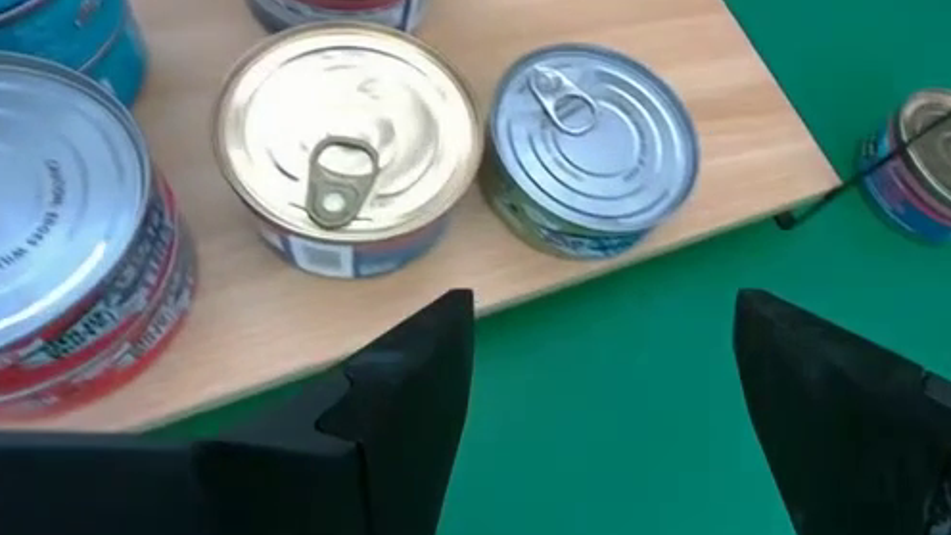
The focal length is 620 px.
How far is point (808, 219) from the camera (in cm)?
35.5
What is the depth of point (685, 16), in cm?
33.5
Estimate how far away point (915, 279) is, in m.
0.357
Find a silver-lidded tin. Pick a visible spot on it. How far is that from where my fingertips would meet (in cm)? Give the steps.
Where the fingertips would meet: at (588, 317), depth ~ 11.0 cm
Silver-lidded tin: at (37, 204), depth ~ 15.2 cm
Ahead = object depth - fingertip depth = 15.2 - 11.0 = 4.2 cm
Right of the fingertips ~ -13.2 cm
Down from the fingertips ~ -2.0 cm
Distance = sqrt(ahead**2 + right**2 + down**2) = sqrt(4.2**2 + (-13.2)**2 + (-2.0)**2) = 14.0 cm
